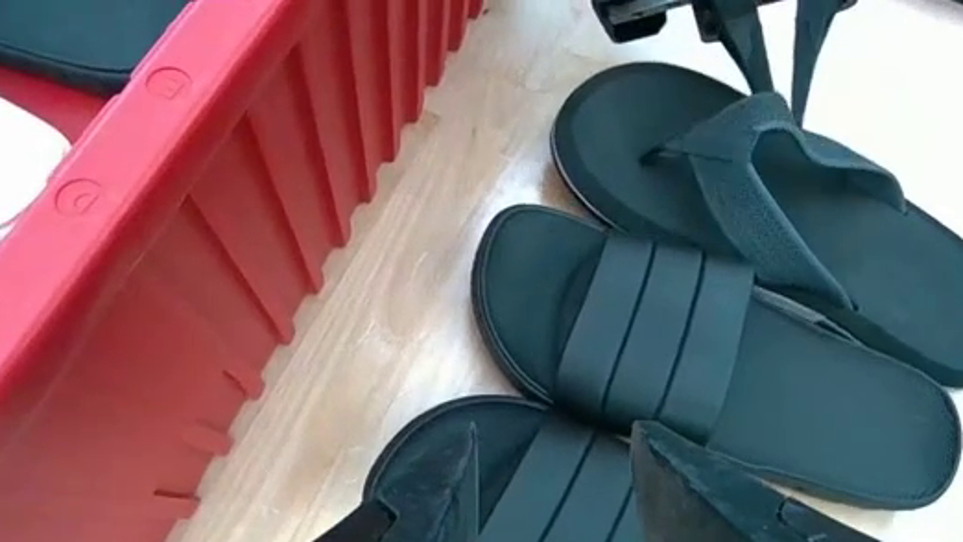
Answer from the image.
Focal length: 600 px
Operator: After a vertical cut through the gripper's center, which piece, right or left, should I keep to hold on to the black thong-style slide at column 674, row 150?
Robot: Right.
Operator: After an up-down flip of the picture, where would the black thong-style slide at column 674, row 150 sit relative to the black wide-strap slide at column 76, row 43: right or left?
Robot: Right.
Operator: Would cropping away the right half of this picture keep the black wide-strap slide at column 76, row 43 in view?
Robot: Yes.
